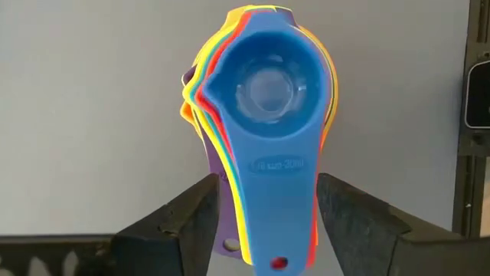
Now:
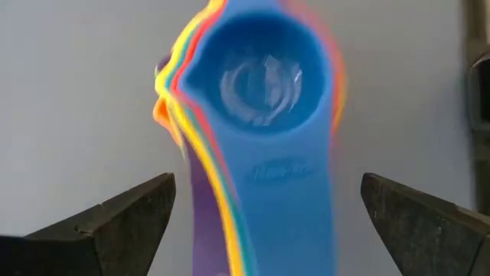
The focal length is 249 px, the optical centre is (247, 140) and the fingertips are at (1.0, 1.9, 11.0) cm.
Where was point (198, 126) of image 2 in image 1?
[216, 128]
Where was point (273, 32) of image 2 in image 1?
[280, 47]
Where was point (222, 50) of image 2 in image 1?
[239, 62]
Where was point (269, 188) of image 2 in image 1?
[270, 179]
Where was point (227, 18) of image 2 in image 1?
[242, 37]
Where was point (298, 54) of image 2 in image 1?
[298, 68]
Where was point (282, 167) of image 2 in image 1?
[280, 163]
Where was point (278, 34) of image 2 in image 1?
[284, 48]
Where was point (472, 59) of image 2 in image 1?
[470, 63]
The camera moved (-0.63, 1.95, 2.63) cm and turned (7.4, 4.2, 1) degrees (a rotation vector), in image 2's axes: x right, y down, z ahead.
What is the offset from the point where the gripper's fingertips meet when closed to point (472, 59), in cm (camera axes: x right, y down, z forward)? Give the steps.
Same point in image 1: (470, 63)
Lens distortion: small
With the camera's turn undone = (470, 63) rotated by (-7.4, -4.2, -1) degrees = (432, 97)
Parallax in x = 432 - 472 = -40 px
Pixels from centre = 432 - 247 = 185 px
Depth = (focal length * move right - pixels from centre * move ahead) / parallax = (249 * (-0.63) - 185 * 2.63) / (-40) = (-156.87 - 486.55) / (-40) = -643.42 / (-40) = 16.1 cm
Right of the camera: about 14.8 cm
Down from the camera: about -5.3 cm
Offset = (right, down, depth) - fingertips = (14.8, -5.3, 16.1) - (1.0, 1.9, 11.0) = (13.8, -7.2, 5.1) cm
Is that point where the fingertips would close? no
